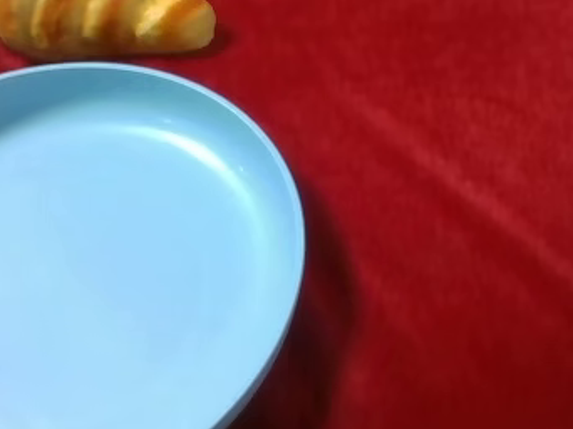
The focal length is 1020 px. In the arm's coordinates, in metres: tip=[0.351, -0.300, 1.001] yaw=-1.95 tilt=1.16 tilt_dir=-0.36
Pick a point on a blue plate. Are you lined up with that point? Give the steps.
Blue plate: pixel (47, 247)
Spot straight below the gripper: below the image
Error right in the image ≈ -0.124 m
Error up in the image ≈ 0.180 m
Image right, in the arm's axes = (cos(yaw), sin(yaw)) = (cos(-1.95), sin(-1.95)) = (-0.370, -0.929)
Image up, in the arm's axes = (-sin(yaw), cos(yaw)) = (0.929, -0.370)
Move = error right · image right + error up · image up = -0.124 · (-0.370, -0.929) + 0.180 · (0.929, -0.370) = (0.213, 0.049) m
Goal = tip + move = (0.351, -0.300) + (0.213, 0.049) = (0.564, -0.251) m
Length of the move = √(0.213² + 0.049²) = 0.219 m
Lined up (within 0.02 m)? 0.219 ≥ 0.02, so no
